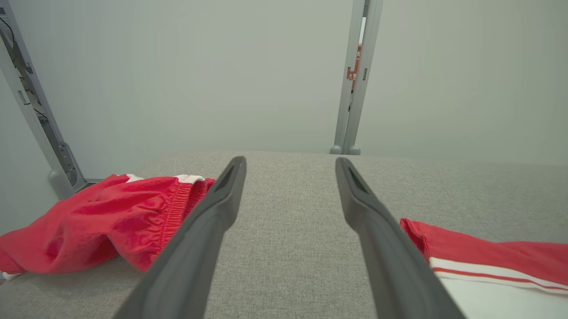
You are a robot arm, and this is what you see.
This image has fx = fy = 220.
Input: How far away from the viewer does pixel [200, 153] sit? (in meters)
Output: 0.440 metres
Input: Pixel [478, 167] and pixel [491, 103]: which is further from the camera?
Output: pixel [491, 103]
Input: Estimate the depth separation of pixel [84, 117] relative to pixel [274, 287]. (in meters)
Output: 0.515 metres
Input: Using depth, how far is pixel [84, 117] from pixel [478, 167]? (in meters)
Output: 1.111 metres
